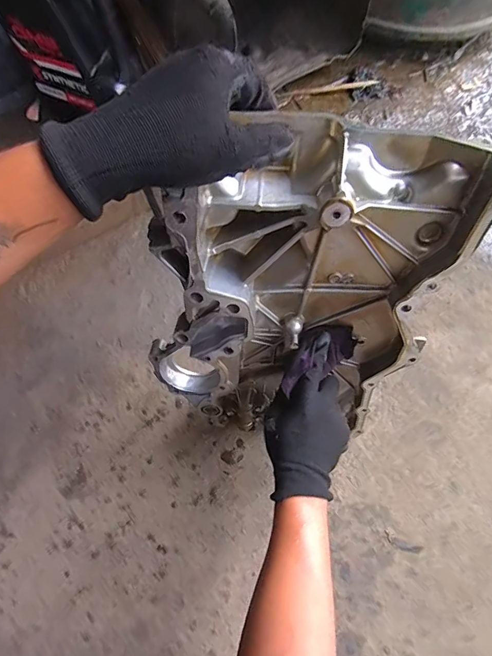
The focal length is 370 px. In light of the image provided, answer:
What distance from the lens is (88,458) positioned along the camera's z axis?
544mm

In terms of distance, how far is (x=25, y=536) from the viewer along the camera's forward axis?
1.649 feet

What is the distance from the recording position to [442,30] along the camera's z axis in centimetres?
84.2

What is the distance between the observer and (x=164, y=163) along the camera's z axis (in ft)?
0.749

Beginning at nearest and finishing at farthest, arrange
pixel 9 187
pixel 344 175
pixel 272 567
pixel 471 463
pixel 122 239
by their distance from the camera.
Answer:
pixel 9 187, pixel 344 175, pixel 272 567, pixel 471 463, pixel 122 239

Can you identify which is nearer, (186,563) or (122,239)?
(186,563)

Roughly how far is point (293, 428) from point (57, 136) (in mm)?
321

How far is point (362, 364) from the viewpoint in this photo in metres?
0.440

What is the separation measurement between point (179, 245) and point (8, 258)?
0.409 ft

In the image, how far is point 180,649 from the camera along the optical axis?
44.0 centimetres

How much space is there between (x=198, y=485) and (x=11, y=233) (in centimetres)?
41.6

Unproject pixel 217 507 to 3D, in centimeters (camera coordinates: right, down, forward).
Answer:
(-4.0, 25.8, 50.9)

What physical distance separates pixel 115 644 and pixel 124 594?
5.6cm

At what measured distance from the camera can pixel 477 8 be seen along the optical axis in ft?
2.672

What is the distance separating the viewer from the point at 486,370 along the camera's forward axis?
59.1cm

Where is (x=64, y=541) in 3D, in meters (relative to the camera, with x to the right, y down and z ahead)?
(-0.255, 0.300, 0.496)

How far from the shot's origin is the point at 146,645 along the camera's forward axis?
0.439 meters

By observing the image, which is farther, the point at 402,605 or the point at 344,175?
the point at 402,605

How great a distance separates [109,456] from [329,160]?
0.487 meters

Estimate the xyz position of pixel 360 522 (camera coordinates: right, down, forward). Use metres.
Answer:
(0.164, 0.279, 0.505)

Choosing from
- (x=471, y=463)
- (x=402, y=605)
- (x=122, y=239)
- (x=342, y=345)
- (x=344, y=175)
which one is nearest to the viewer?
(x=344, y=175)

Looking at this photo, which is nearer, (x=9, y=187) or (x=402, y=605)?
(x=9, y=187)

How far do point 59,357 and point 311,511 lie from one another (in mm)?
467
